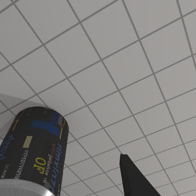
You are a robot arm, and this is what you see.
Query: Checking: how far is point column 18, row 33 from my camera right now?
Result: 7.5 in
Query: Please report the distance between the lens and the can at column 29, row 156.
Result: 6.7 in
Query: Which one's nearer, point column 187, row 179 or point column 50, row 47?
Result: point column 50, row 47
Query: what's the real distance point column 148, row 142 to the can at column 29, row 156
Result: 7.0 in
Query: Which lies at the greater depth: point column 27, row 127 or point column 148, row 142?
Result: point column 148, row 142
